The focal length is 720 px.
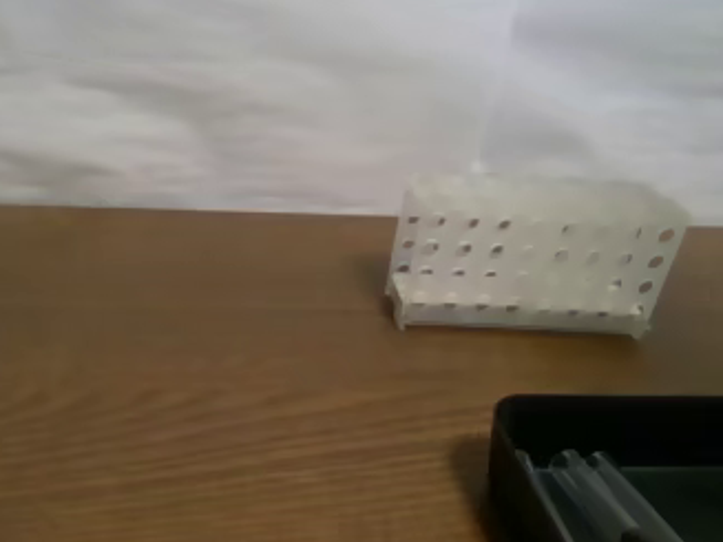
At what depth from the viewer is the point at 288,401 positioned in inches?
15.89

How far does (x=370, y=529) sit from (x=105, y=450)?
0.448 ft

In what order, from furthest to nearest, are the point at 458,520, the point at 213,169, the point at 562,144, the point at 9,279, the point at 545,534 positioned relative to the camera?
the point at 562,144 → the point at 213,169 → the point at 9,279 → the point at 458,520 → the point at 545,534

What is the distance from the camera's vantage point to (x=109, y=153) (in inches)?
22.87

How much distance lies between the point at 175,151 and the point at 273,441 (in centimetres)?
31.3

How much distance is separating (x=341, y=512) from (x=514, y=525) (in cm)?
7.9

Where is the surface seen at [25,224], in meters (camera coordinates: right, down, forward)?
(-0.272, -0.038, 0.550)

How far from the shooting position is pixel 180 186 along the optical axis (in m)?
0.611

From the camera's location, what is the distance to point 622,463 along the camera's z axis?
39.7 centimetres

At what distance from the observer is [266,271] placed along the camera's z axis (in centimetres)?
54.1

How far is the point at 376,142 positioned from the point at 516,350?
23.4cm

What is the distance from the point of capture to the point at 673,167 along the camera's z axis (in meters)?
0.719

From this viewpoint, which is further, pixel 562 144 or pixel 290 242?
pixel 562 144

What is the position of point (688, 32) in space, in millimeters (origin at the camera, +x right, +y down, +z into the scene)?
(270, -199, 656)

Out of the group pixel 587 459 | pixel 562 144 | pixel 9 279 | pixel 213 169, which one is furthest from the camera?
pixel 562 144

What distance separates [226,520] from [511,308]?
0.271 m

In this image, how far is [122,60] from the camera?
54.9cm

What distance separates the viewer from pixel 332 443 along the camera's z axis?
0.379m

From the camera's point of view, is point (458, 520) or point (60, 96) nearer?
point (458, 520)

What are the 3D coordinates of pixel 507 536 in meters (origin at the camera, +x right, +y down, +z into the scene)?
(0.067, 0.125, 0.342)

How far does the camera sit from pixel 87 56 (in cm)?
54.0

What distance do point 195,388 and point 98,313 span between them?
102mm
